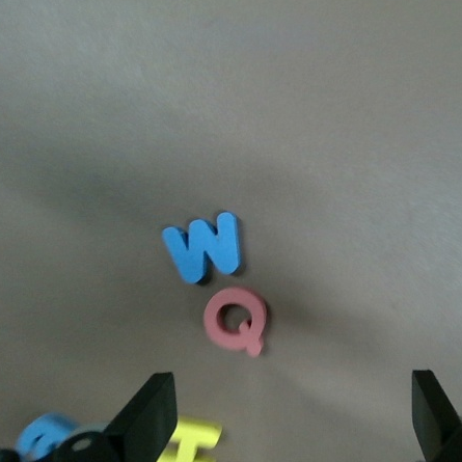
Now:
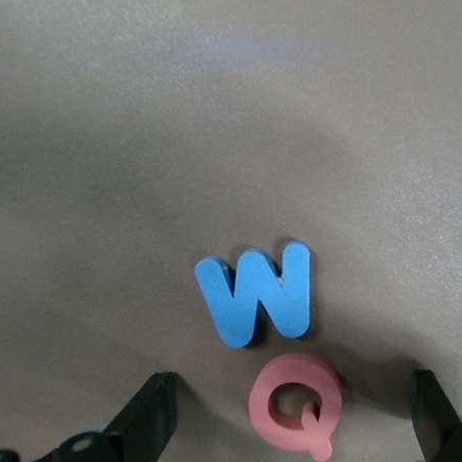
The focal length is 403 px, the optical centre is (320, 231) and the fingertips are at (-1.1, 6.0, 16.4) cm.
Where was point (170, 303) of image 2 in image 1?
[148, 260]
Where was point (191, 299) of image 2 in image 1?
[160, 254]
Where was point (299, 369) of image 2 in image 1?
[236, 296]
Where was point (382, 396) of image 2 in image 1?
[295, 311]
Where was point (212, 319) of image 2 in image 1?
[175, 266]
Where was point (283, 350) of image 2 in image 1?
[226, 284]
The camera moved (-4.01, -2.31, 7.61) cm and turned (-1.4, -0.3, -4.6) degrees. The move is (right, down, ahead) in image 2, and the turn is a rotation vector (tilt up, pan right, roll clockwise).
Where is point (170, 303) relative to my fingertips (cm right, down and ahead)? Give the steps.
In image 1: (148, 260)
Lens distortion: small
With the camera's turn undone = (148, 260) rotated by (1.4, 0.3, 4.6) degrees = (149, 236)
Parallax in y = 236 - 303 = -67 px
Pixels from centre = 236 - 231 = 5 px
Depth = (focal length * move down - pixels from centre * move ahead) / parallax = (403 * (-2.31) - 5 * 7.61) / (-67) = (-930.93 - 38.05) / (-67) = -968.98 / (-67) = 14.5 cm
Right of the camera = (x - centre x) * depth / focal length = (170 - 320) * 14.5 / 403 = -5.4 cm
Down from the camera = (y - centre y) * depth / focal length = (303 - 231) * 14.5 / 403 = 2.6 cm
Offset = (right, down, depth) - fingertips = (-5.4, 2.6, 14.5) - (-1.1, 6.0, 16.4) = (-4.3, -3.4, -1.9) cm
If I closed now, would that point be between the fingertips? no
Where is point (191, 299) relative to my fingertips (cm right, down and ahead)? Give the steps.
In image 1: (160, 254)
Lens distortion: small
With the camera's turn undone = (160, 254) rotated by (1.4, 0.3, 4.6) degrees = (162, 231)
Parallax in y = 231 - 299 = -68 px
Pixels from centre = 231 - 231 = 0 px
Depth = (focal length * move down - pixels from centre * move ahead) / parallax = (403 * (-2.31) - 0 * 7.61) / (-68) = (-930.93 - 0) / (-68) = -930.93 / (-68) = 13.7 cm
Right of the camera = (x - centre x) * depth / focal length = (191 - 320) * 13.7 / 403 = -4.4 cm
Down from the camera = (y - centre y) * depth / focal length = (299 - 231) * 13.7 / 403 = 2.3 cm
Offset = (right, down, depth) - fingertips = (-4.4, 2.3, 13.7) - (-1.1, 6.0, 16.4) = (-3.3, -3.7, -2.7) cm
If I closed now, would that point be between the fingertips? no
